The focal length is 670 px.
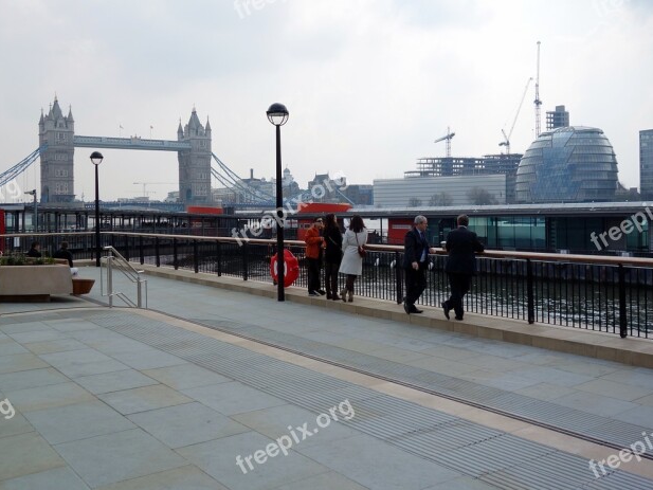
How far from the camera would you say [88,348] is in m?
8.27

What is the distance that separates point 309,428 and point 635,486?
235cm

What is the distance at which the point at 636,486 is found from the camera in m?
4.31

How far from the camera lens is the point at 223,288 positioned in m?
15.2

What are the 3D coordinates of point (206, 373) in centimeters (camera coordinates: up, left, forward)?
(-136, 127, 711)

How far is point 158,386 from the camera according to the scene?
6.53m

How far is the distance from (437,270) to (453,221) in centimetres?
3607

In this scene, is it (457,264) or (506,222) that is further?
(506,222)

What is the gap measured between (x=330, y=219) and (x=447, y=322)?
3248 mm

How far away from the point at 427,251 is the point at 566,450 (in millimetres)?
5576

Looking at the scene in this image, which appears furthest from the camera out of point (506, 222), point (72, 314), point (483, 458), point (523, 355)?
point (506, 222)

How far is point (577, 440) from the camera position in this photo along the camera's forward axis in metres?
5.12

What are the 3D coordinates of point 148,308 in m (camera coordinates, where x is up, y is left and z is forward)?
(-1.15, 3.23, 12.19)

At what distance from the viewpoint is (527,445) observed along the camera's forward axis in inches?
197

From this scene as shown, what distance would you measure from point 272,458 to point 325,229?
7593 mm

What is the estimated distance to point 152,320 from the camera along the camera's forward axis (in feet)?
34.1

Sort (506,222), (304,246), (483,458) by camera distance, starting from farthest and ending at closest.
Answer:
(506,222) → (304,246) → (483,458)

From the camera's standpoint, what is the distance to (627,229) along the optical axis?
1508 inches

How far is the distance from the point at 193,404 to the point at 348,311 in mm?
5806

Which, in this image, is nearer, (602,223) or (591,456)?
(591,456)

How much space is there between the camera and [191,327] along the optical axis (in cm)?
980

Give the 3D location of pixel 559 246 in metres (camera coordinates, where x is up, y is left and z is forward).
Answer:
(-0.07, -14.42, 41.86)
